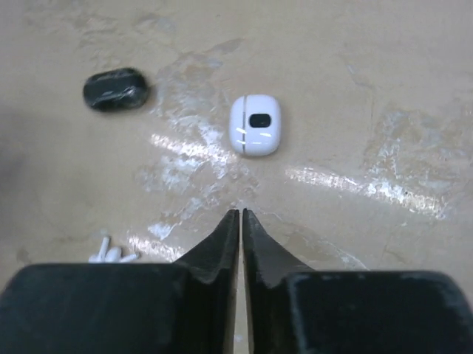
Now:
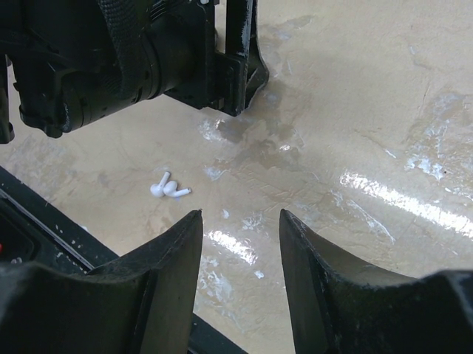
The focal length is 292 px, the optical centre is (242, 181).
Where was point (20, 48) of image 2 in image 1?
moved
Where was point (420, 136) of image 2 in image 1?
[376, 159]
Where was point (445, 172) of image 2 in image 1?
[406, 192]
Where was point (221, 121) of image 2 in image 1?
[160, 168]
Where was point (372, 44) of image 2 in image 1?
[310, 66]
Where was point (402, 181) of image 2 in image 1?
[367, 209]
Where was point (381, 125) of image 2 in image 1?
[335, 151]
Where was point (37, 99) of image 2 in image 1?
moved
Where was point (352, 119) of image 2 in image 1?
[305, 148]
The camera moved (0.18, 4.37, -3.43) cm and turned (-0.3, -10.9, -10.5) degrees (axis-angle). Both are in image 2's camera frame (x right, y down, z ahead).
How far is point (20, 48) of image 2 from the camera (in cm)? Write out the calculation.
In image 1: it moved, so can't triangulate
Estimated depth ≈ 13.7 cm
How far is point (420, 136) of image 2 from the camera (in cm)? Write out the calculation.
In image 1: (376, 159)
Lens distortion: small
Without the rotation = (376, 159) rotated by (0.3, 10.9, 10.5) degrees = (453, 188)
Shift in y = 188 - 136 = 52 px
Pixels from centre = 188 - 181 = 7 px
Depth = (focal length × move down - pixels from centre × move ahead) / shift = (292 × 4.37 - 7 × (-3.43)) / 52 = (1276.04 - (-24.01)) / 52 = 1300.05 / 52 = 25.0 cm
